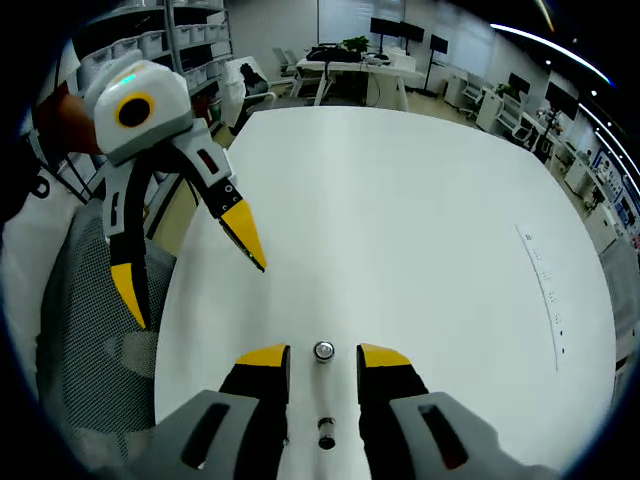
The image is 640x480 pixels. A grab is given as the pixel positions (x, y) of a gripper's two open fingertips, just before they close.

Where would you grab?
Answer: [[301, 357], [345, 349]]

